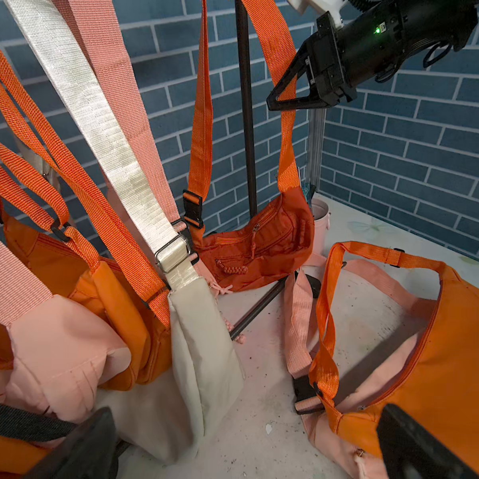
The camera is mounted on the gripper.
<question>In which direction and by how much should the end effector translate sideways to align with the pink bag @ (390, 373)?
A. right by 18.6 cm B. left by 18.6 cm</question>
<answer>A.</answer>
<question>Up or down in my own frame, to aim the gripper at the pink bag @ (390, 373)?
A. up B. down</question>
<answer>B.</answer>
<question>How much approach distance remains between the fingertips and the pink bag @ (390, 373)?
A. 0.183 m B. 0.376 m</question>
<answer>A.</answer>
